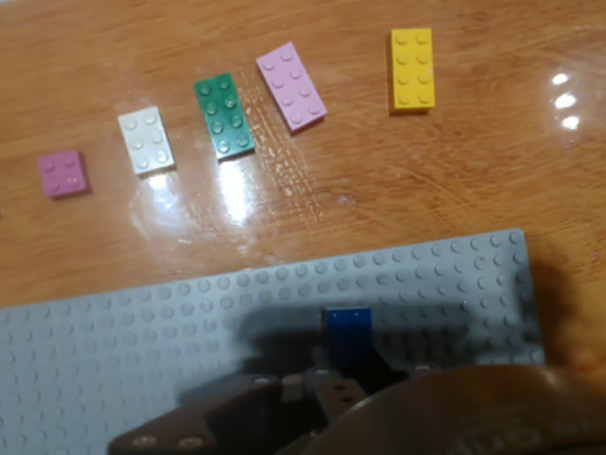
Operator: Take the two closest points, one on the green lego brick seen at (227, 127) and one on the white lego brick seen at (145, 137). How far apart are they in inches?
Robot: 0.6
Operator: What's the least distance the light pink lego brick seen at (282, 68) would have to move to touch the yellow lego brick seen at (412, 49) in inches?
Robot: 1.1
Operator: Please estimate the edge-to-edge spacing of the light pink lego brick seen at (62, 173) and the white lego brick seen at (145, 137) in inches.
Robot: 0.7
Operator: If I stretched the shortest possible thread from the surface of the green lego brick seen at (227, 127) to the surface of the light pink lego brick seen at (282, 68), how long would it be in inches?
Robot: 0.5
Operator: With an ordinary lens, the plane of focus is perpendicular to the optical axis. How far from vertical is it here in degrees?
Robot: 83
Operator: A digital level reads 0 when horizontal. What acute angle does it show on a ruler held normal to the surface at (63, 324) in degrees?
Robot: 89
